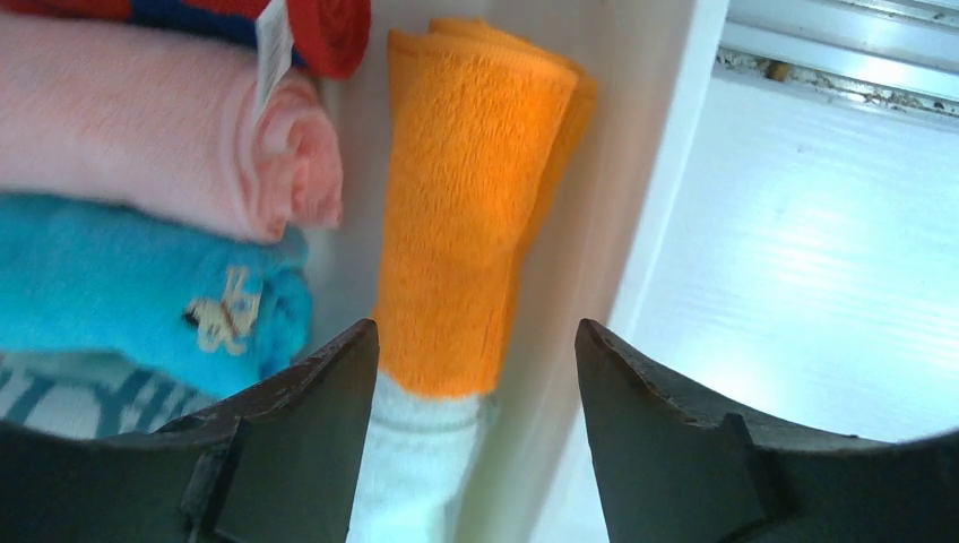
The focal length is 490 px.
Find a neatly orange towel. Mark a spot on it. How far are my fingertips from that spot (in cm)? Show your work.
Where the fingertips would meet: at (478, 327), depth ≈ 14.9 cm
Neatly orange towel: at (491, 96), depth ≈ 15.2 cm
Forward = object depth - fingertip depth = 15.2 - 14.9 = 0.3 cm
Right of the fingertips ≈ 0.4 cm
Down from the fingertips ≈ -7.2 cm
Distance = sqrt(forward^2 + right^2 + down^2) = sqrt(0.3^2 + 0.4^2 + (-7.2)^2) = 7.2 cm
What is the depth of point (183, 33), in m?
0.175
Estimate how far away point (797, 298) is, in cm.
21.7
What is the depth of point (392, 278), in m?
0.181
